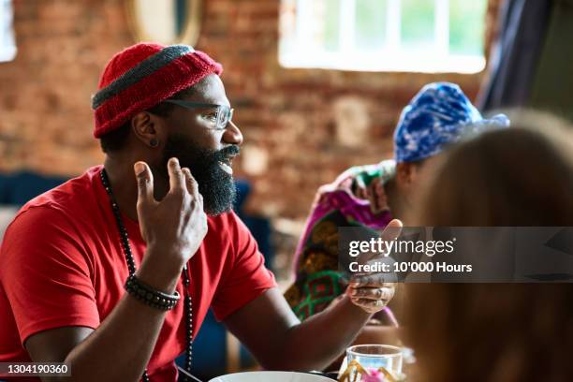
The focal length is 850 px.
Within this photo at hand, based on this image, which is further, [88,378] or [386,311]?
[386,311]

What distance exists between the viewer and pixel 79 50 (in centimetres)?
558

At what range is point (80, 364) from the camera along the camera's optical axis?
4.66 feet

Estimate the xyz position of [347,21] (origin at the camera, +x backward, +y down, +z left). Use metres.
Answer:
(-4.72, -0.95, -0.34)

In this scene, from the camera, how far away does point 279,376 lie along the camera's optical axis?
5.11ft

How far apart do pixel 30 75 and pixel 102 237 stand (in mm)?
4478

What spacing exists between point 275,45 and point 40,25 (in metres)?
1.86

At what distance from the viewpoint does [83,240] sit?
64.6 inches

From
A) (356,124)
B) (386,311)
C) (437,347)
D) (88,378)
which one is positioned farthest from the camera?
(356,124)

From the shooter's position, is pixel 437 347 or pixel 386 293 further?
pixel 386 293

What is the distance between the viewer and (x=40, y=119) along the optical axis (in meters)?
5.87

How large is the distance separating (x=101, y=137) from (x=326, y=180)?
10.0 feet

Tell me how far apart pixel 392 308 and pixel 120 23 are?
3.70m

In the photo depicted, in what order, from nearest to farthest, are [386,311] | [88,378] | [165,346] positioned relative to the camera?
1. [88,378]
2. [165,346]
3. [386,311]

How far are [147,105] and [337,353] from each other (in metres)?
0.67

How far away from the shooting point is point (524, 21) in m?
3.51

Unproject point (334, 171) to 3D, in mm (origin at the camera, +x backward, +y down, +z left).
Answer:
(-4785, -109, -273)

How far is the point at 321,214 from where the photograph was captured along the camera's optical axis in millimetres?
2410

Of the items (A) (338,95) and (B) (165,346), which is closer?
(B) (165,346)

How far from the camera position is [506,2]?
3.73m

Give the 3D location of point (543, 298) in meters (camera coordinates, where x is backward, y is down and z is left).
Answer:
(-0.75, 0.09, -0.23)

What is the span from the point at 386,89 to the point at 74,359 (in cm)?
337

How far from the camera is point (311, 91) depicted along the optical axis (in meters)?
4.77
